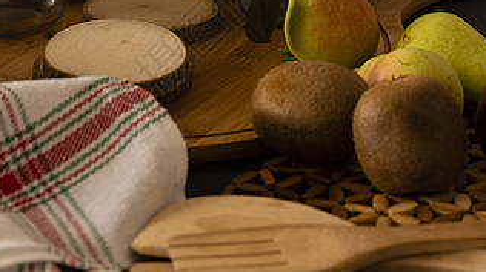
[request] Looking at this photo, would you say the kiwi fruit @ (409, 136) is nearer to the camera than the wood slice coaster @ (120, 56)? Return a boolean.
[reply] True
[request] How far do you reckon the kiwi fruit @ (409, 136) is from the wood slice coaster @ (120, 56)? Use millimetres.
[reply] ~198 mm
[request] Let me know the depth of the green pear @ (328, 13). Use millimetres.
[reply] ~874 mm
